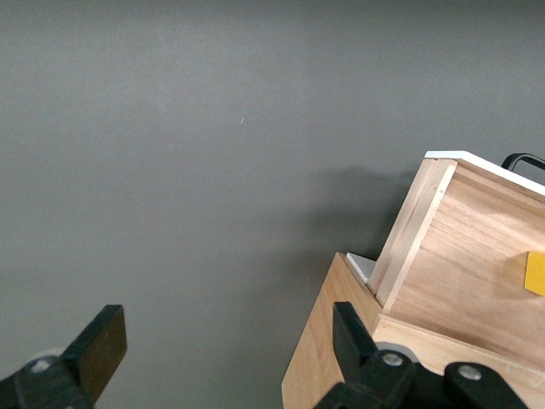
1. distance left right from fingers to the black handle at x=513, y=159 (centimetres)? Use signs: + is right.
30.4
2. how far is the black handle at x=513, y=159 off the gripper line vertically in the hand cam
[centimetres] Positive means up.
7.7
3. Forward gap along the approach axis between gripper tips and the black handle at x=513, y=159 (centimetres)?
24.4
